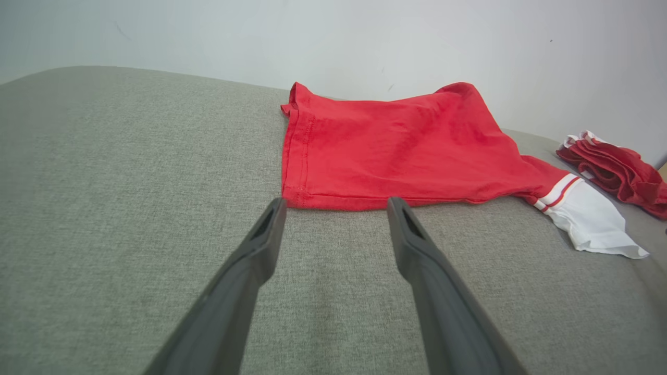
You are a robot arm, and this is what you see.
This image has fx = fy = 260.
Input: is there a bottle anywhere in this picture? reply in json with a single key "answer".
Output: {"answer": "no"}
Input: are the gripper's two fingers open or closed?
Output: open, with a gap between them
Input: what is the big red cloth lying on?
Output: the big red cloth is lying on a grey fabric-like surface.
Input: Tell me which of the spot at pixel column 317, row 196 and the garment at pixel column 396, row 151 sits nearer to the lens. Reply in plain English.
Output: Of the garment at pixel column 396, row 151 and the spot at pixel column 317, row 196, the one nearer the lens is the spot at pixel column 317, row 196.
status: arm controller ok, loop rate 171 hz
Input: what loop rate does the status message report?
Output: the status message reports a loop rate of 171 hz.
